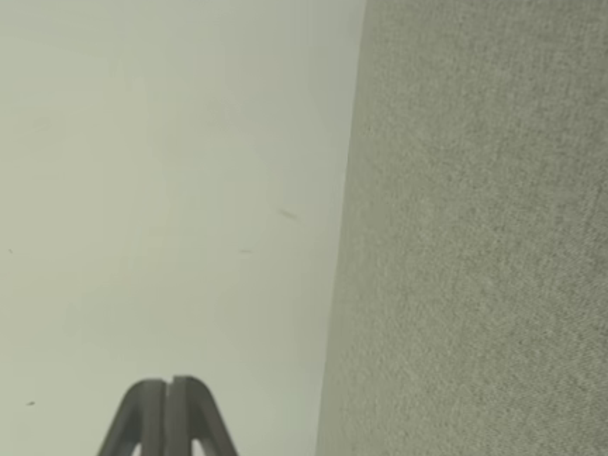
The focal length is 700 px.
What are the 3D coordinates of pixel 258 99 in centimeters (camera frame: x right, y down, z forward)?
(-3.8, -10.0, 56.4)

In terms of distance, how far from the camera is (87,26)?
52.0 cm

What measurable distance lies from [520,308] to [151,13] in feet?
1.26

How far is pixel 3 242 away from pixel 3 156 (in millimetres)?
76

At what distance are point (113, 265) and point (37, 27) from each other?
0.20m

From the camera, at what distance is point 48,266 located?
58.1 cm

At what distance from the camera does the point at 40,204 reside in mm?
561

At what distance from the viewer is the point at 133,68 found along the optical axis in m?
0.54

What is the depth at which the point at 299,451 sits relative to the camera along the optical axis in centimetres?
69.8

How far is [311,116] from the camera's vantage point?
1.895ft

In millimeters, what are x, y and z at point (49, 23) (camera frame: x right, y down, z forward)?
(-189, -152, 515)

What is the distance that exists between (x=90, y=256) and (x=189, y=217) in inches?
3.66

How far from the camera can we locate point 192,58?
1.782ft

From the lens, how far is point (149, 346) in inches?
24.76

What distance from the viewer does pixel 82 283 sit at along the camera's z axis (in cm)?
59.3

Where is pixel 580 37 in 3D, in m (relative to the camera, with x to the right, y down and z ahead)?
(0.078, -0.054, 0.222)

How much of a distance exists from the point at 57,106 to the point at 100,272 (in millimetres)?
146
